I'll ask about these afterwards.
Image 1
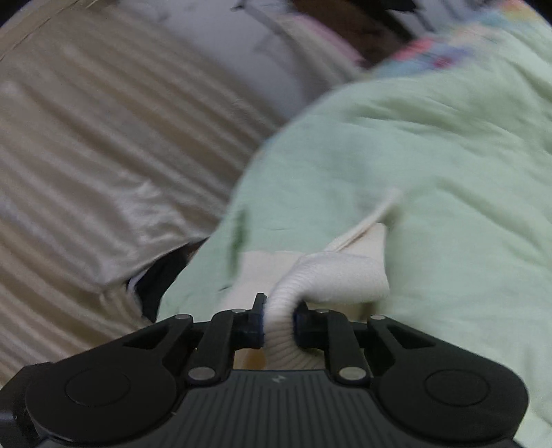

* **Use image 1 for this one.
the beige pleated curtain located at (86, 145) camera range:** 87.3 cm
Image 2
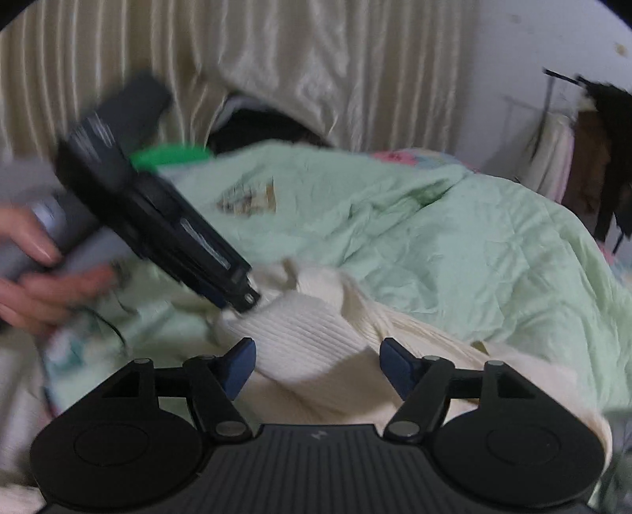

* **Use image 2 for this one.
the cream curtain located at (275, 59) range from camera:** 77.7 cm
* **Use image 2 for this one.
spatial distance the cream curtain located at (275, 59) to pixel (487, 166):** 115.0 cm
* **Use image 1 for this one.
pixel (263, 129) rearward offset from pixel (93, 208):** 51.4 cm
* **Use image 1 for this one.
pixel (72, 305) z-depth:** 78.3 cm
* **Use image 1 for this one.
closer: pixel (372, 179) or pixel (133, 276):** Pixel (372, 179)
